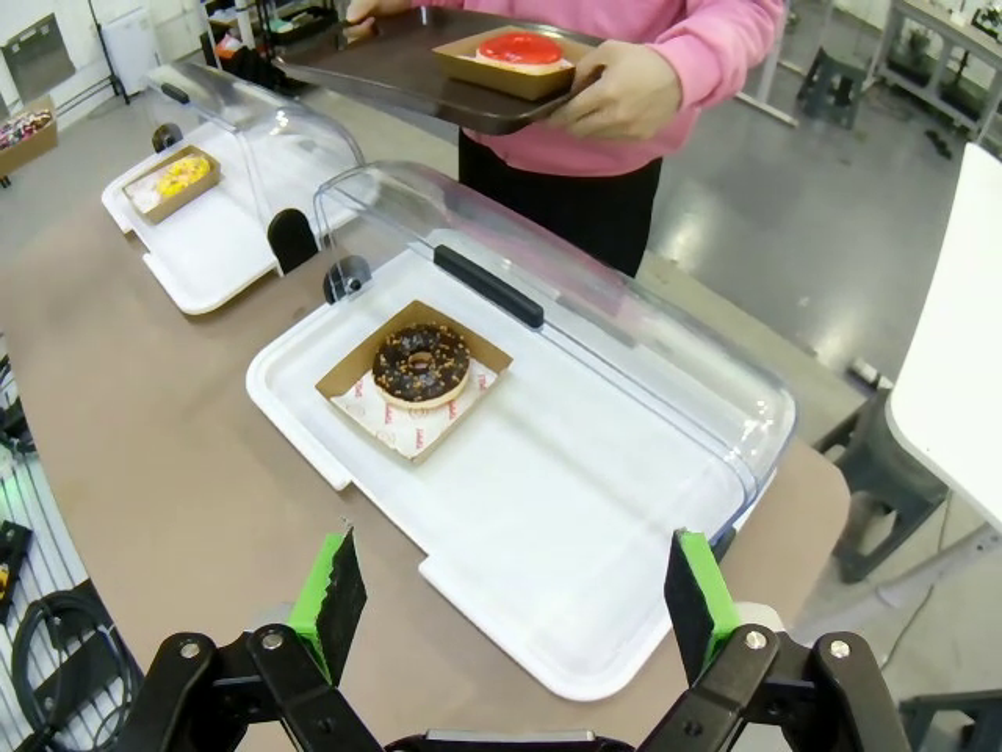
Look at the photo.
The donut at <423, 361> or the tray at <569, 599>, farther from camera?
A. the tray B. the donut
B
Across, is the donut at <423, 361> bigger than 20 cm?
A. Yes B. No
B
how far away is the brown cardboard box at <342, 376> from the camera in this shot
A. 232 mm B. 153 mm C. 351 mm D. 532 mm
D
